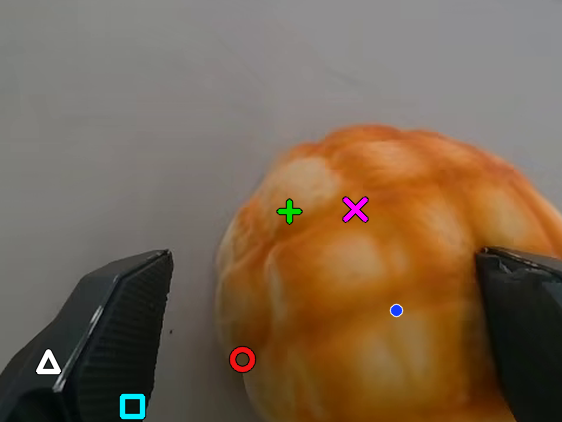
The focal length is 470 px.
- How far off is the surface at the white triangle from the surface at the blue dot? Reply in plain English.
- About 0.054 m, straight-line.
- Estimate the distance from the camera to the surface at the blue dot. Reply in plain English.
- The surface at the blue dot sits about 0.080 m away.
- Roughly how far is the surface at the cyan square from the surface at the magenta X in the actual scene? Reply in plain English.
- Looks like 0.052 m.
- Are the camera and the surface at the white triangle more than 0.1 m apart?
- no
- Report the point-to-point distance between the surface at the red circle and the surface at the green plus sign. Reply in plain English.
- The distance is about 0.033 m.
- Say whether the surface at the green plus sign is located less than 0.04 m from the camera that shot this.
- no
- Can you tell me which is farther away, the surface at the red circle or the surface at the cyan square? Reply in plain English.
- the surface at the red circle
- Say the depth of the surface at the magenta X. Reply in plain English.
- It's about 0.088 m away.
